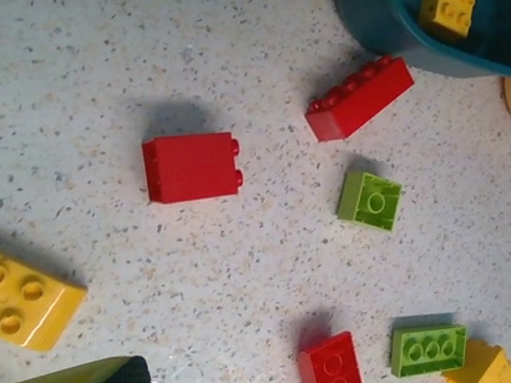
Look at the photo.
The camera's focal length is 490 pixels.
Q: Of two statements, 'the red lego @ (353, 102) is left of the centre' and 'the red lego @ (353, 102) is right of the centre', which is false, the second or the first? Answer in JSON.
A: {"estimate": "the first"}
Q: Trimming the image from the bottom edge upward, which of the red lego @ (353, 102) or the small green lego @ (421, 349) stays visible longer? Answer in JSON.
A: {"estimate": "the red lego"}
